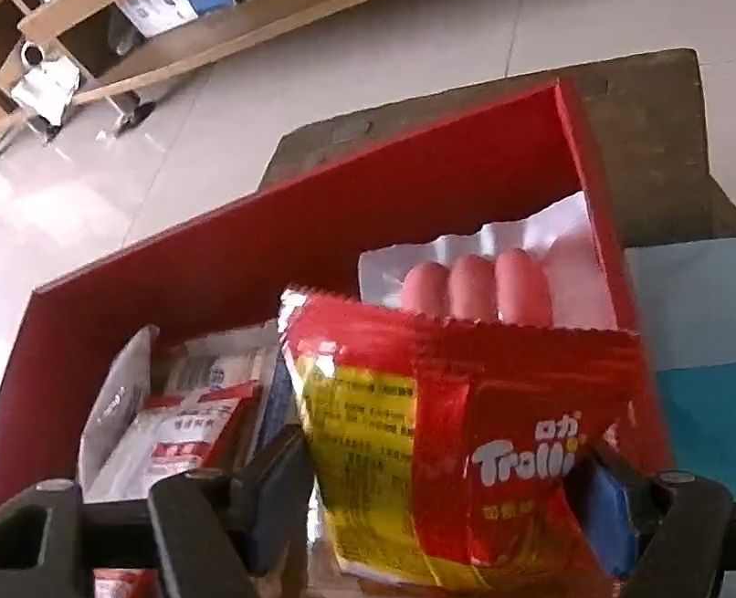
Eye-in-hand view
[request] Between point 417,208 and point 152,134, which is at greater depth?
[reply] point 152,134
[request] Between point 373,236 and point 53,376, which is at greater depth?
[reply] point 53,376
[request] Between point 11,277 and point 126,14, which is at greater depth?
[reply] point 11,277
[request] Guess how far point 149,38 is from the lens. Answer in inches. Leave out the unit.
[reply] 42
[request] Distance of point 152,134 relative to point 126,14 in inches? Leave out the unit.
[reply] 9
